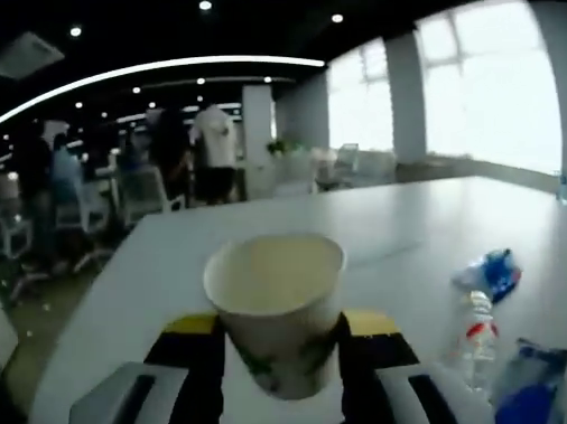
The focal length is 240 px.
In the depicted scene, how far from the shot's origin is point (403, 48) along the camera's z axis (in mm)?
2268

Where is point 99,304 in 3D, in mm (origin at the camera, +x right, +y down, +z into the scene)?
(-303, 154, 282)

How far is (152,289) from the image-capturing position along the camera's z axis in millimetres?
346

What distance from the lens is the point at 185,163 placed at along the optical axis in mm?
2224

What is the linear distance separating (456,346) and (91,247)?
260.2 centimetres

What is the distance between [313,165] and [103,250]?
2.26 m

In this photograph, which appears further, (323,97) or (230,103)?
(230,103)

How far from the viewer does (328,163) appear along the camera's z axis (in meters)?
3.20

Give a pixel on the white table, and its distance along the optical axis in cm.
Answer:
(403, 229), 55.9 cm

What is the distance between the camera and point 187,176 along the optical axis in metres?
2.31

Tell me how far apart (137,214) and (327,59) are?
13.661 feet

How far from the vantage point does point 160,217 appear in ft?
2.60

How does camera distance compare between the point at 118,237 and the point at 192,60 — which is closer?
the point at 118,237

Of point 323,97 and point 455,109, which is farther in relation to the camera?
point 323,97

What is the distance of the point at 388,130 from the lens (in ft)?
9.94

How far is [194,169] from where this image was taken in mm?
2432

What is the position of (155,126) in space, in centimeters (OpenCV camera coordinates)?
(-141.0, -94.3, 223.6)

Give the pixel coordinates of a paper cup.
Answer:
[275, 309]

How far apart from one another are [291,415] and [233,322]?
5.98 inches
